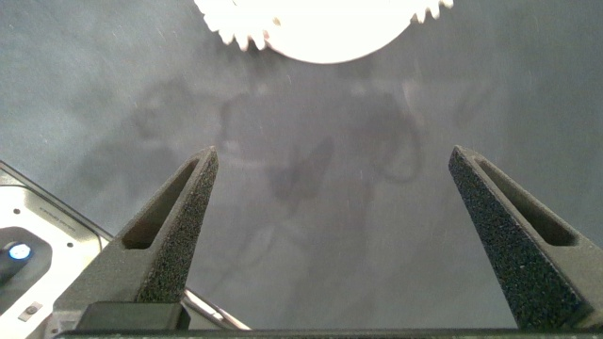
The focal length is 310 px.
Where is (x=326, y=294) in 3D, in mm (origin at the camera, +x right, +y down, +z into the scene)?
(22, 130, 319)

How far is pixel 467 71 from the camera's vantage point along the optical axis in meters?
0.213

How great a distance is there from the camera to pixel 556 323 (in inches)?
2.77

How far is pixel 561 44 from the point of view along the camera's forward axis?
8.07 inches

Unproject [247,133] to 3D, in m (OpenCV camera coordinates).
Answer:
(-0.045, -0.028, 0.236)

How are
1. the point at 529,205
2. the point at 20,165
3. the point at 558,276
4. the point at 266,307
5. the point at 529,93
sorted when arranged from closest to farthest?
1. the point at 558,276
2. the point at 529,205
3. the point at 529,93
4. the point at 20,165
5. the point at 266,307

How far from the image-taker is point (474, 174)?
10.7 cm

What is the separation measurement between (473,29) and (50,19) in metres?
0.278

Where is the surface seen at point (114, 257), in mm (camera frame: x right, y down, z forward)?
(-47, 21, 74)

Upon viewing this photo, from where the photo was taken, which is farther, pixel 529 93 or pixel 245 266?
pixel 245 266

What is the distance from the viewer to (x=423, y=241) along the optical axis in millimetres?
285

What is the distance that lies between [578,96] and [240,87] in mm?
246

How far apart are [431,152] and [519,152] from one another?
7.0cm

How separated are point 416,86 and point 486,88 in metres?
0.051

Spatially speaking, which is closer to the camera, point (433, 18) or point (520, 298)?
point (520, 298)

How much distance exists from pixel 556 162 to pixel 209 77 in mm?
280

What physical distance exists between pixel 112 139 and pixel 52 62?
0.063 m

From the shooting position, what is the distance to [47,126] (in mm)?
233

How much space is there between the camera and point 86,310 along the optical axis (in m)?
0.061

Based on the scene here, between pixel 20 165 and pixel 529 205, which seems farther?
pixel 20 165

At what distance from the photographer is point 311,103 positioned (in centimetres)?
22.5

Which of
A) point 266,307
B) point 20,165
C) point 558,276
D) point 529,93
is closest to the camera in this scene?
point 558,276

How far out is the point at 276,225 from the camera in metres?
0.277
